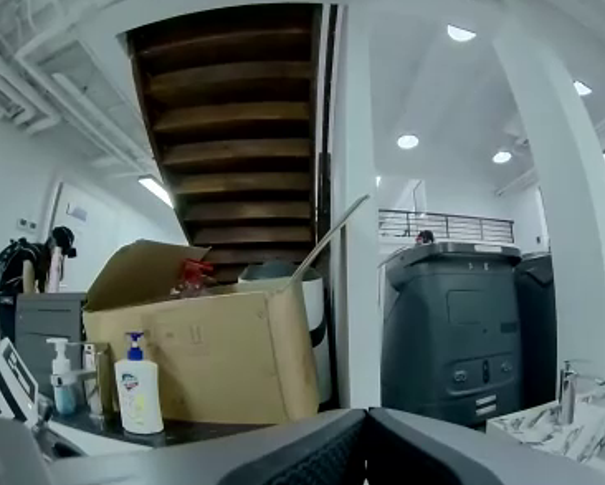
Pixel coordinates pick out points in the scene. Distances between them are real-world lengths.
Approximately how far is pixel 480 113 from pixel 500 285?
5095mm

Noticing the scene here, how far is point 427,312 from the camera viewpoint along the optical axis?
0.765m

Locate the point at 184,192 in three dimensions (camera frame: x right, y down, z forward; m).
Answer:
(-0.981, -0.422, 2.113)

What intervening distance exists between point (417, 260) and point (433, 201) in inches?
204.25

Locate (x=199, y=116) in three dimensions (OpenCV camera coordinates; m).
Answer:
(-0.752, -0.891, 1.763)

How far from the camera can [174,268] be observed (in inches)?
34.26

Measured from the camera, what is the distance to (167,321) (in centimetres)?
48.9

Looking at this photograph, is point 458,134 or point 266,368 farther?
point 458,134

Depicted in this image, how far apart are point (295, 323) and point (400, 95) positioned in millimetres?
4968

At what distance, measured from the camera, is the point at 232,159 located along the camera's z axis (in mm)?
1942

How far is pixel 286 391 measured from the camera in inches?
18.12

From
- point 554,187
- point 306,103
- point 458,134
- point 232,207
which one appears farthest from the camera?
point 458,134

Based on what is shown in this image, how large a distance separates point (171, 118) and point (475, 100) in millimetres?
4879

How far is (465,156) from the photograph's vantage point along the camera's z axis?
5183 millimetres

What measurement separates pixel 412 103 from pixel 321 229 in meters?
3.626

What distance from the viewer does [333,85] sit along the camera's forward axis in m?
1.857

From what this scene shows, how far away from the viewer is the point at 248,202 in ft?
7.483

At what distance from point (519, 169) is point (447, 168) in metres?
2.154

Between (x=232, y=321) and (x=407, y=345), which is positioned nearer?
(x=232, y=321)

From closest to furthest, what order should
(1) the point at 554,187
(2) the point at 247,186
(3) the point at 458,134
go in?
(1) the point at 554,187 < (2) the point at 247,186 < (3) the point at 458,134

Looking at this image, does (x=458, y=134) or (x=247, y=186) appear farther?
(x=458, y=134)

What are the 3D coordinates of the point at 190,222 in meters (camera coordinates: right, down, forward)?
(-1.028, -0.198, 2.356)

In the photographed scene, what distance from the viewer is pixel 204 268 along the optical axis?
3.237 feet
